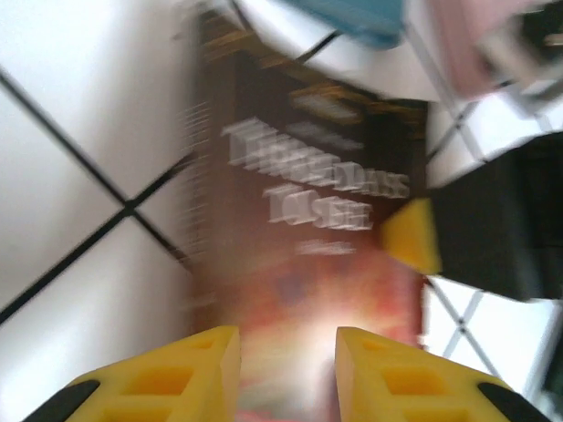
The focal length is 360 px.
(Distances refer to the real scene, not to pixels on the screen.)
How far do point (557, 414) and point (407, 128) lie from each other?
0.946 feet

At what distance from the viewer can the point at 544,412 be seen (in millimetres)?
294

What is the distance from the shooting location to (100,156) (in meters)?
0.137

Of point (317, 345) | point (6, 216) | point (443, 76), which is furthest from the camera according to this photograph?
point (443, 76)

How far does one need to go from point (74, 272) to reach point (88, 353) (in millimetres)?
30

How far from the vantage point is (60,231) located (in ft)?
0.426

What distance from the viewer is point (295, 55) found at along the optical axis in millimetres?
173

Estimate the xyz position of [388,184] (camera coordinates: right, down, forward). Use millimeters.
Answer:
(57, -14, 194)

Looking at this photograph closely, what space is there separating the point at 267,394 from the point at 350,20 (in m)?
0.183

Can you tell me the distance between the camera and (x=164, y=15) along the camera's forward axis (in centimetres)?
15.1

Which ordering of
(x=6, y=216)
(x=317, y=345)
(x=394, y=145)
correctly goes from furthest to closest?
(x=394, y=145) → (x=317, y=345) → (x=6, y=216)

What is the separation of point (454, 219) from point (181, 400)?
13.1cm

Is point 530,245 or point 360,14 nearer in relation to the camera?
point 530,245

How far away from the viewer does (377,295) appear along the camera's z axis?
18.1 centimetres

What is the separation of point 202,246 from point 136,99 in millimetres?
65

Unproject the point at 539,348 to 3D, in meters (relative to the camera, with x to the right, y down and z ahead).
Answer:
(0.214, 0.114, 0.294)

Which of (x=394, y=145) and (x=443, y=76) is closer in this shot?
(x=394, y=145)

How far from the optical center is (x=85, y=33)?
13.6cm

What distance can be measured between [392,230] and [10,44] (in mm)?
175

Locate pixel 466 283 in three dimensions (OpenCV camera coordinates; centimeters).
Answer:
(7.7, 3.0, 14.8)

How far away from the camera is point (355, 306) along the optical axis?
17.2cm

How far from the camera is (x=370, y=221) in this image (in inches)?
7.22

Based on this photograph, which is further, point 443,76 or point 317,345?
point 443,76
